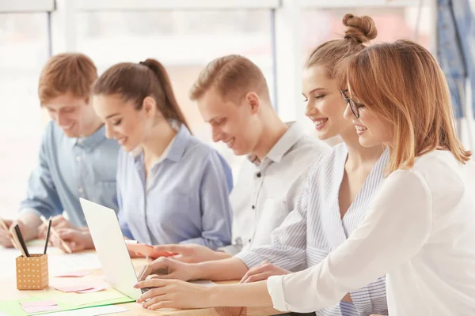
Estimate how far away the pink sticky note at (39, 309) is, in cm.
221.4
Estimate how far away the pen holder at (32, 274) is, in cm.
236.6
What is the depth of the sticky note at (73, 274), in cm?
248.3
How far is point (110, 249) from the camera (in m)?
2.286
